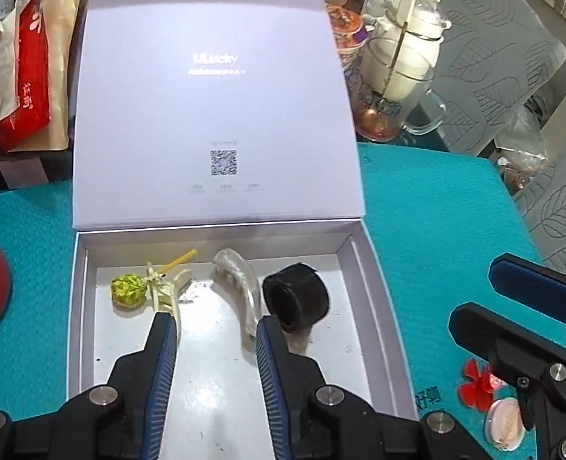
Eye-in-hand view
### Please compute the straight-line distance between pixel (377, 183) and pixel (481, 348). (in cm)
It comes to 28.1 cm.

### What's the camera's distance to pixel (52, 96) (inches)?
The camera is 9.7 in from pixel (52, 96).

